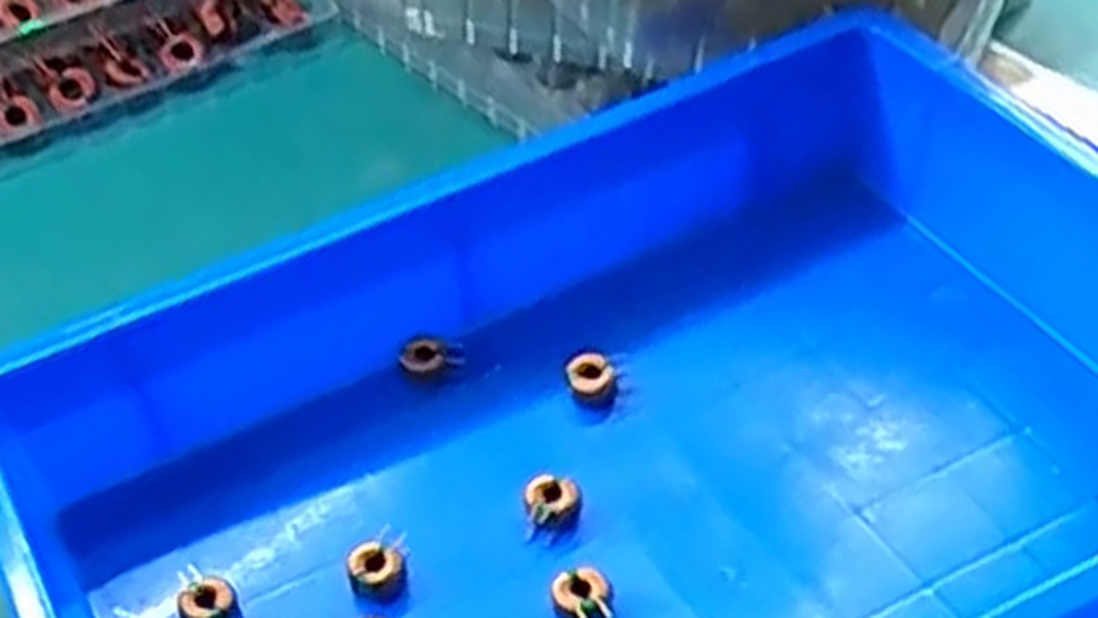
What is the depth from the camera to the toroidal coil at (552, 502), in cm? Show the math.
Edge pixels: (523, 501), (582, 501)
Actual size across the view ≈ 2.3 cm
Apparent size = 582 − 523 = 59 px
Focal length ≈ 1370 px
Depth = focal length × actual size / apparent size = 1370 × 2.3 / 59 = 53.4 cm
